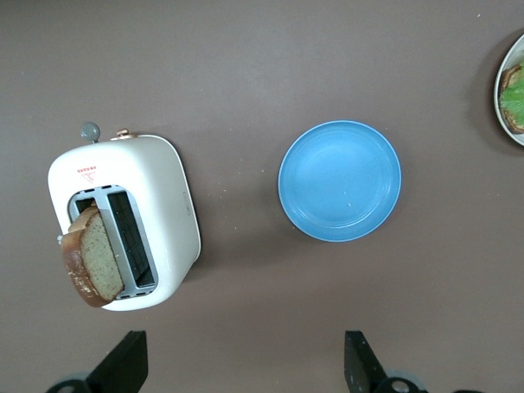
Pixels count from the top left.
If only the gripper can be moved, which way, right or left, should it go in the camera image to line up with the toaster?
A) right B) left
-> B)
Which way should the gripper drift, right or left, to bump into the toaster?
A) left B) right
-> A)
